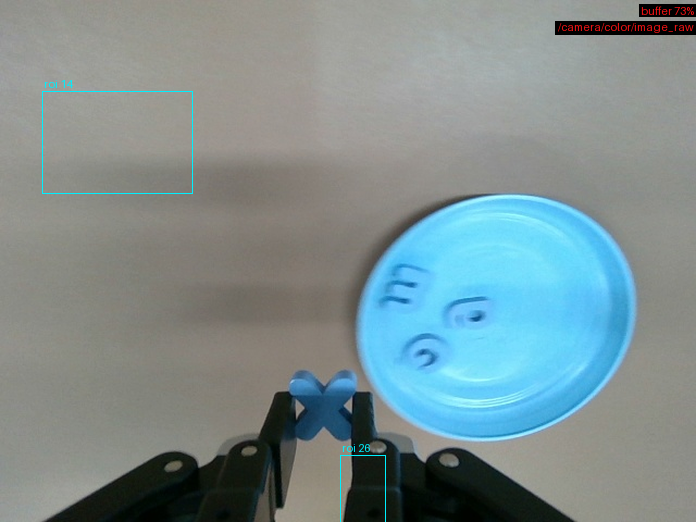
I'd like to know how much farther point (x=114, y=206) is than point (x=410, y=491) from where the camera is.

In this image, point (x=114, y=206) is behind point (x=410, y=491) by roughly 19.8cm.

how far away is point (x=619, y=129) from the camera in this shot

From the lens, point (x=619, y=129) is about 28.2cm away.

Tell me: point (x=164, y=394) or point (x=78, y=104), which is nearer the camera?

Of the two, point (x=164, y=394) and point (x=78, y=104), the one nearest the camera is point (x=78, y=104).

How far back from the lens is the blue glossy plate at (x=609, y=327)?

From the look of it, the blue glossy plate at (x=609, y=327) is 30.9cm from the camera.

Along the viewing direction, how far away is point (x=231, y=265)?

From the look of it, point (x=231, y=265) is 31.7cm from the camera.

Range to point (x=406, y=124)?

The distance from the camera to point (x=406, y=124) is 28.4cm.

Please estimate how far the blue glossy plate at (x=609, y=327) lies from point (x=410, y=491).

The actual distance between the blue glossy plate at (x=609, y=327) and point (x=410, y=491) is close to 27.0cm.

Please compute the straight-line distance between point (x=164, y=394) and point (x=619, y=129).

From point (x=164, y=394) to point (x=619, y=129) it is 40.1cm.

